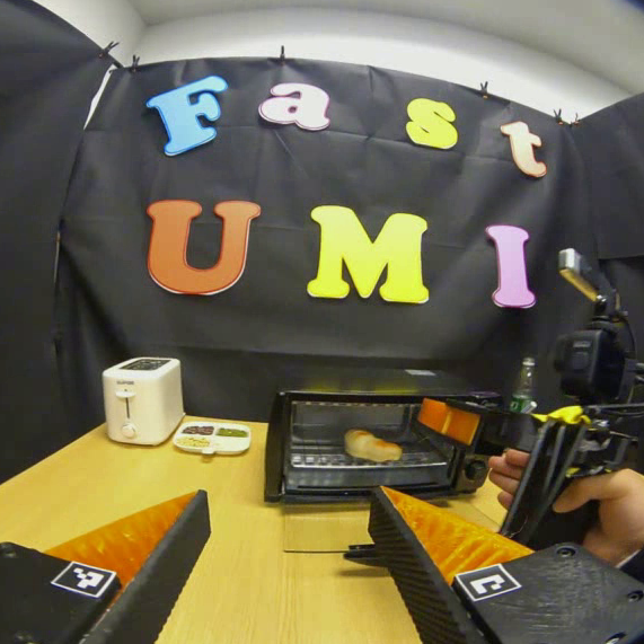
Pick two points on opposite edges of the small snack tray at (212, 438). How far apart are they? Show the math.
Physical span ≈ 15.3 cm
Edge pixels: (171, 438), (252, 438)
Span in pixels = 252 - 171 = 81 px
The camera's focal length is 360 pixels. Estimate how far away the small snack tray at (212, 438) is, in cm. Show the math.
Depth = focal length · physical span / span in pixels = 360 · 15.3 / 81 = 68.0 cm
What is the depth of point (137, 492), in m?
0.44
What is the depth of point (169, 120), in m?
0.86
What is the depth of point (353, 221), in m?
0.91
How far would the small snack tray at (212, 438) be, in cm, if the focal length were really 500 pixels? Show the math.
Depth = focal length · physical span / span in pixels = 500 · 15.3 / 81 = 94.4 cm
